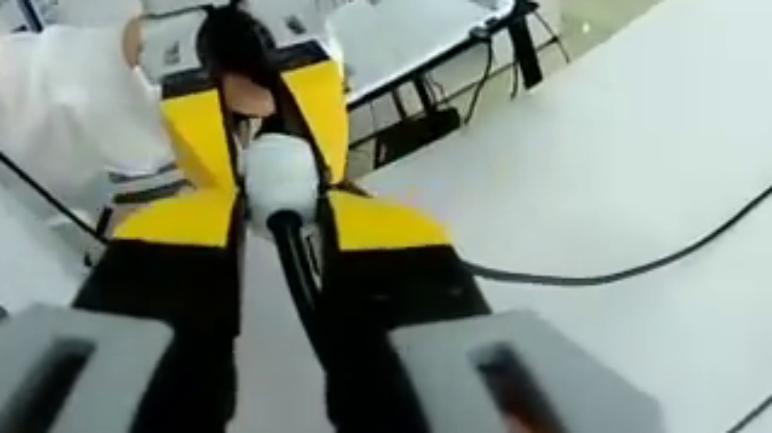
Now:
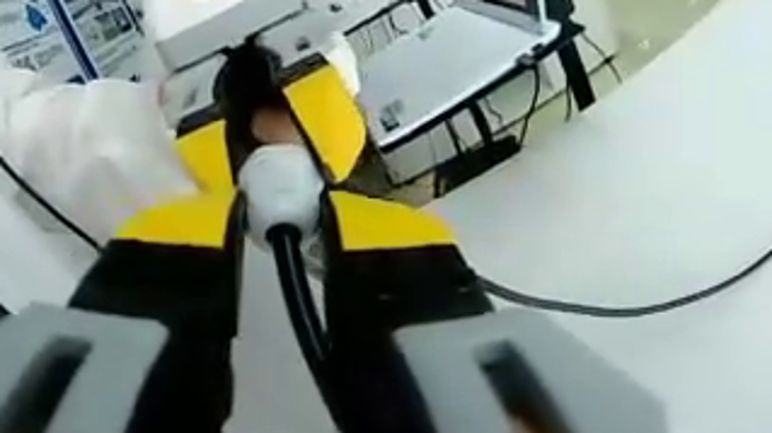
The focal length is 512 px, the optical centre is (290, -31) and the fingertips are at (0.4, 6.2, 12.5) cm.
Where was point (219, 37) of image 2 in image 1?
out of view
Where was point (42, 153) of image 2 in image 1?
out of view
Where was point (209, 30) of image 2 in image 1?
out of view
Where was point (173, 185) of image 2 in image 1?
[136, 138]
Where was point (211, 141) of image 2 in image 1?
[205, 112]
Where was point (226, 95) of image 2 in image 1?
[211, 58]
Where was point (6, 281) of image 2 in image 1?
out of view
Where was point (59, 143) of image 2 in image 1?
[16, 93]
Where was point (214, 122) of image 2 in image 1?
[206, 90]
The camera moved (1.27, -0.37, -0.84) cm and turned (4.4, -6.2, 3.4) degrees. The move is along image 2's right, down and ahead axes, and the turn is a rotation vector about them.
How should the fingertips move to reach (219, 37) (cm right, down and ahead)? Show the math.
Same point in image 1: out of view, so can't triangulate
Depth ≈ 25.0 cm
Right of the camera = (x - centre x) * depth / focal length = (219 - 290) * 25.0 / 512 = -3.5 cm
Down from the camera = (y - centre y) * depth / focal length = (37 - (-31)) * 25.0 / 512 = 3.3 cm
From the fingertips = (right, down, depth) - fingertips = (-3.5, 3.3, 25.0) - (0.4, 6.2, 12.5) = (-3.9, -2.9, 12.5) cm
Would closing now pinch that exact spot? no
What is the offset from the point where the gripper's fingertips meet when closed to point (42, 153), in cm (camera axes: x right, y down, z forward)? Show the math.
Same point in image 1: out of view, so can't triangulate
Depth ≈ 31.3 cm
Right of the camera ≈ -17.4 cm
Down from the camera ≈ 13.0 cm
From the fingertips = (right, down, depth) - fingertips = (-17.4, 13.0, 31.3) - (0.4, 6.2, 12.5) = (-17.8, 6.8, 18.8) cm
Would closing now pinch that exact spot? no
